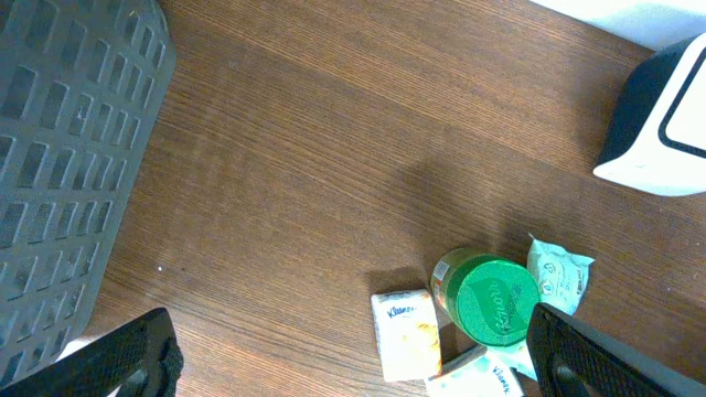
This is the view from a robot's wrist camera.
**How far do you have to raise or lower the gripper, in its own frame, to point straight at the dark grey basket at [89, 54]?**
up 56 mm

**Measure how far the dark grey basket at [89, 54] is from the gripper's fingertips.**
248 mm

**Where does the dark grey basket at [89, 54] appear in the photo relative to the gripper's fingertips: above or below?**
above

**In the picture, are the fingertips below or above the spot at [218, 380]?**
above

